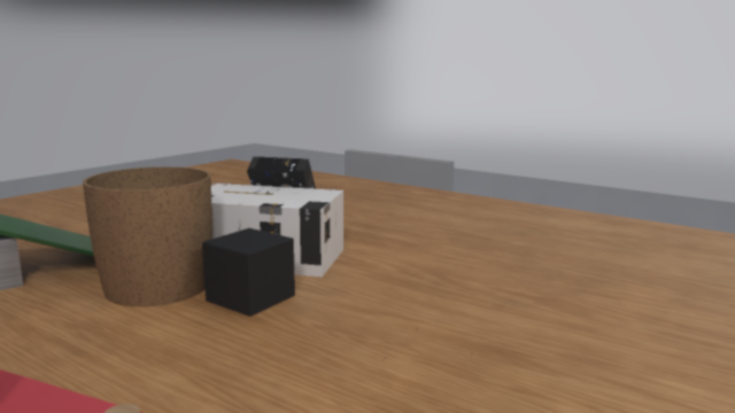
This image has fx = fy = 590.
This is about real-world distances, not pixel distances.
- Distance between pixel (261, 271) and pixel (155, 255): 80 mm
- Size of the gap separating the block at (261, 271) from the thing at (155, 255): 10 mm
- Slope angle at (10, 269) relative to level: 90°
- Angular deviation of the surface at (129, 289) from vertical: 8°
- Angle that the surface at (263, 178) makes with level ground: 58°
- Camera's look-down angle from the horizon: 14°
